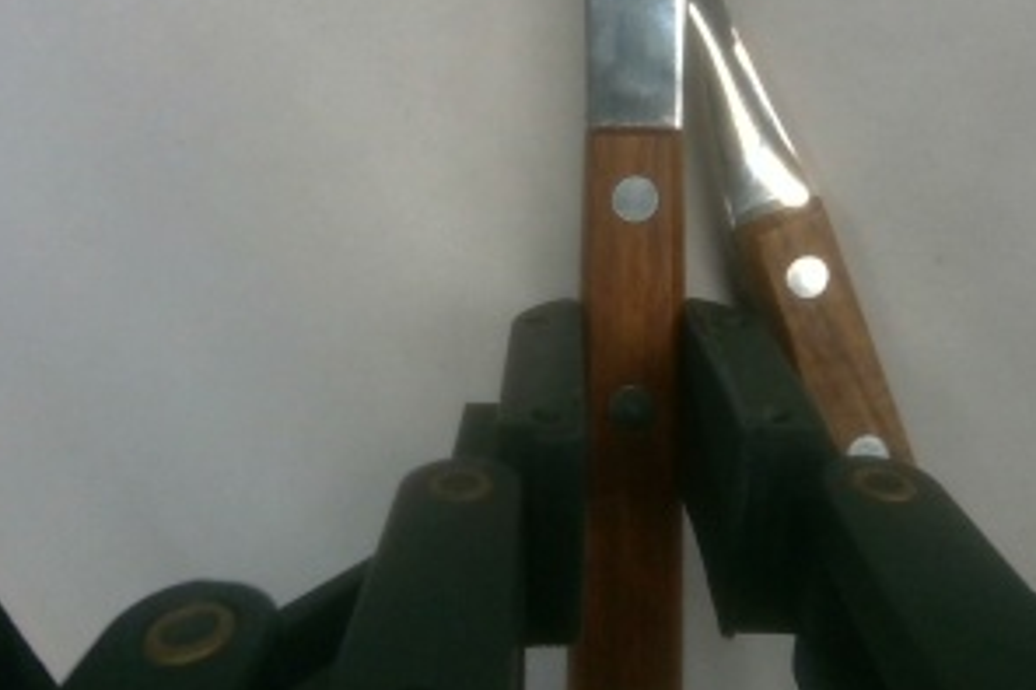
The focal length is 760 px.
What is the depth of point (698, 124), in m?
0.102
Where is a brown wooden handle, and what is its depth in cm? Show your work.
Pixel: (817, 320)
Edges: (776, 215), (856, 440)
Size in the image = √((856 - 776)² + (440 - 215)²) = 239 px
Physical size ≈ 2.9 cm
Depth = focal length · physical size / size in the image = 760 · 2.9 / 239 = 9.2 cm
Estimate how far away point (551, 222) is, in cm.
12.3
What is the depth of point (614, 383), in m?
0.089
